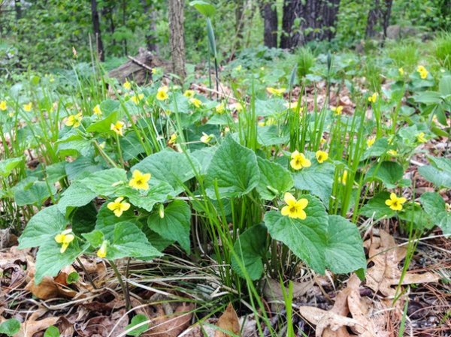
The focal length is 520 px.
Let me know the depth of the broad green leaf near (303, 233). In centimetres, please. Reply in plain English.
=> The broad green leaf near (303, 233) appears at a camera distance of 37.9 cm.
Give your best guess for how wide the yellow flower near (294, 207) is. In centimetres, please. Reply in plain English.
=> The span of the yellow flower near (294, 207) from edge to edge is 1.7 cm.
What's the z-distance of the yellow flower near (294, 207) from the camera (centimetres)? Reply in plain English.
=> Measured from the camera, the yellow flower near (294, 207) is 37.6 cm away.
